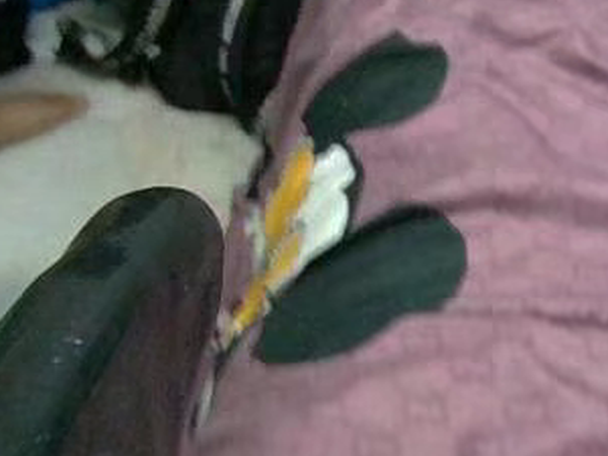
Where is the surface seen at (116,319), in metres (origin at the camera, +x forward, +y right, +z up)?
(0.073, -0.015, -0.008)

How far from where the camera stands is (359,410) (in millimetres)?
289

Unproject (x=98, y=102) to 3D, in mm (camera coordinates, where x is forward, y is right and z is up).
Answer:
(1151, -272, 170)

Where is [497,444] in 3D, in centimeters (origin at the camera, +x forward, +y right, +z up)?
(26.6, 6.4, -7.1)

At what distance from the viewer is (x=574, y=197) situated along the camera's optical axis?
0.360m

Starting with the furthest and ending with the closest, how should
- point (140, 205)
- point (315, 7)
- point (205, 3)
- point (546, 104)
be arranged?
point (205, 3) → point (315, 7) → point (546, 104) → point (140, 205)

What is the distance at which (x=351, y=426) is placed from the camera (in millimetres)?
285

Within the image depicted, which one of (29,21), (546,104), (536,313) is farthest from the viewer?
(29,21)

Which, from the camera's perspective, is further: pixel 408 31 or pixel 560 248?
pixel 408 31

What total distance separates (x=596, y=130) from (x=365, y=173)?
0.127 m

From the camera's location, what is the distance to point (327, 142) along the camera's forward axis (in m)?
0.466

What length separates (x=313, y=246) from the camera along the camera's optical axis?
399 millimetres

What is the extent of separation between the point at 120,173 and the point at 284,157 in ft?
1.843

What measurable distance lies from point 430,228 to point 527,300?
0.064m

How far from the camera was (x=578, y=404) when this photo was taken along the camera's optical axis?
0.277 m

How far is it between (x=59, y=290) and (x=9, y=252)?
0.930 meters

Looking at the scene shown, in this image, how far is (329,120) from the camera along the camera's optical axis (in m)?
0.478

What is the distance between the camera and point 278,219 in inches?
18.37

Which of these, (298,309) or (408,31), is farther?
(408,31)

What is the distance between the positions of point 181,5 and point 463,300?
2.731 feet

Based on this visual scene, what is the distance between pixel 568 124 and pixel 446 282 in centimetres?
14.5

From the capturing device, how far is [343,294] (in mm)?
352
